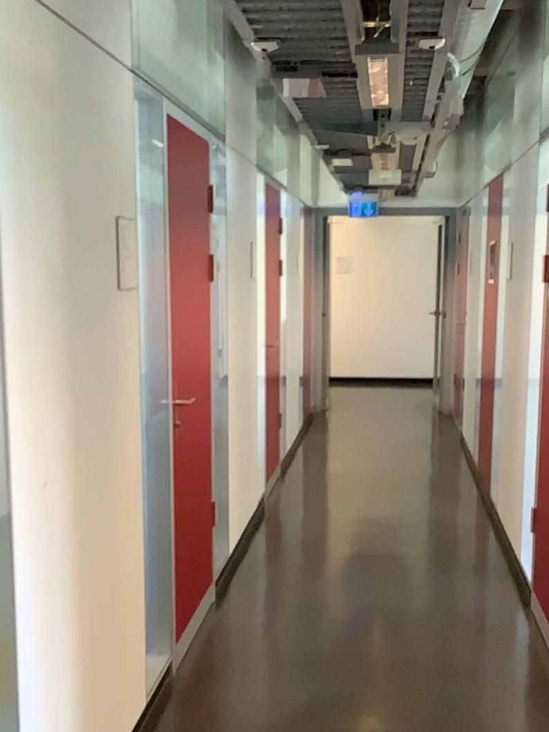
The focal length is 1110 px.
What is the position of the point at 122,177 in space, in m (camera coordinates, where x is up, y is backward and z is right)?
(0.52, -3.15, -0.42)

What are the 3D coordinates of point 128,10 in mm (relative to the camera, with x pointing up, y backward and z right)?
(1013, -3312, -418)

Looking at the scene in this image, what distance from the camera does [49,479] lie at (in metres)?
2.77

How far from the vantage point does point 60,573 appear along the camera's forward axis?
2.83 meters

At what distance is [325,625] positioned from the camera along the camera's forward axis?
4754mm

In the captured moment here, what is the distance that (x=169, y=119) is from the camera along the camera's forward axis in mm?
4063

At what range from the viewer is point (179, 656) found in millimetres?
4304

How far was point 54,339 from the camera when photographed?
2.80m

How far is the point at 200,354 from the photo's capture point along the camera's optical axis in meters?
4.44

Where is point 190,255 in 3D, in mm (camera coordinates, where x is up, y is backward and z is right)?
(415, -4284, -317)

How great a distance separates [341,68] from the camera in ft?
14.9

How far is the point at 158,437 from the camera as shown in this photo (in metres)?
4.00
